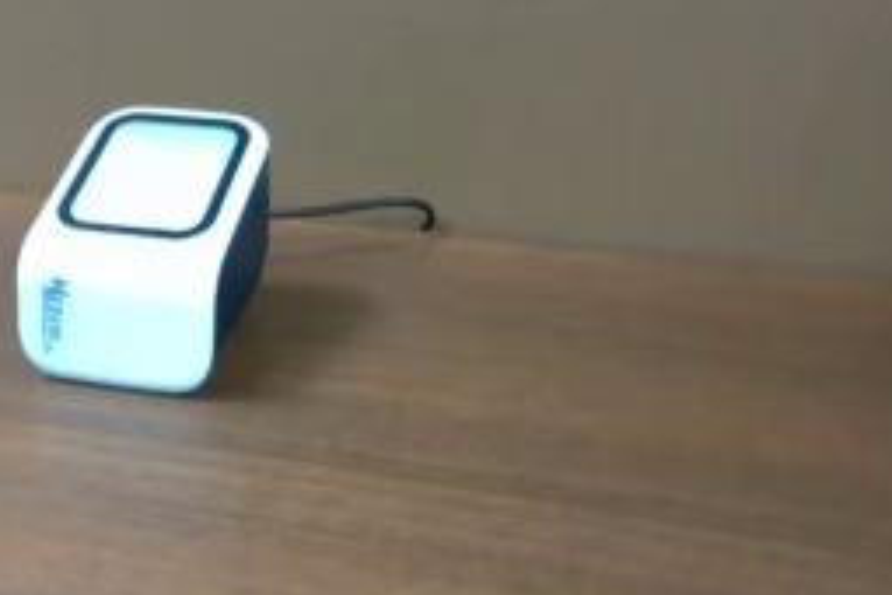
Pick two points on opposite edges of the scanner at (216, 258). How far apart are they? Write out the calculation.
Physical size ≈ 12.1 cm
Opposite edges: (154, 389), (271, 146)
Size in pixels = √((271 − 154)² + (389 − 146)²) = 270 px
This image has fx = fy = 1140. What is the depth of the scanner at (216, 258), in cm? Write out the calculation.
Distance = focal length × physical size / size in pixels = 1140 × 12.1 / 270 = 51.1 cm
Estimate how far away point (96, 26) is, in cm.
64.0
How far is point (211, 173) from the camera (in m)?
0.51
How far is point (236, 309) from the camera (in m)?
0.51
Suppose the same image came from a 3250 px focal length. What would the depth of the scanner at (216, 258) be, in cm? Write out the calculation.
Distance = focal length × physical size / size in pixels = 3250 × 12.1 / 270 = 145.6 cm
